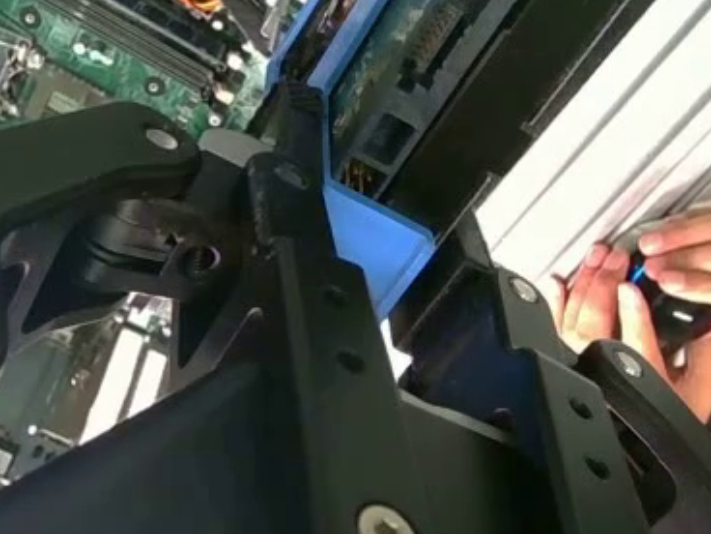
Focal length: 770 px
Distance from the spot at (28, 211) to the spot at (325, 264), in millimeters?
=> 35
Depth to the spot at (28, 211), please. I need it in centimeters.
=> 8.1
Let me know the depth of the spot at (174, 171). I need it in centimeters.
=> 10.5
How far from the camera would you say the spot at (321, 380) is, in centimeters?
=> 7.7
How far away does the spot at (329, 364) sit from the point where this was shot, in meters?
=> 0.079
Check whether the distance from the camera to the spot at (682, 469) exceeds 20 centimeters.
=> no
